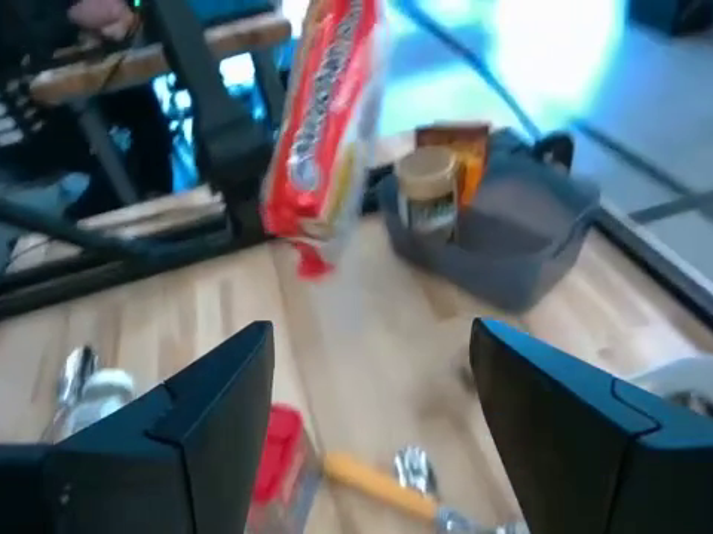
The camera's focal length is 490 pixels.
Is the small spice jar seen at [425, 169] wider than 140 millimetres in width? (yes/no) No.
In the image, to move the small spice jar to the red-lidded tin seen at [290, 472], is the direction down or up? Down.
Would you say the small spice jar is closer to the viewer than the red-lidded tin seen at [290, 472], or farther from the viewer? Farther.
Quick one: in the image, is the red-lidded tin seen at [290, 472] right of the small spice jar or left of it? Left.
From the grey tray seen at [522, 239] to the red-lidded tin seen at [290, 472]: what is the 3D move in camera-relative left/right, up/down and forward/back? 224 millimetres to the left, 163 millimetres down, 188 millimetres back.
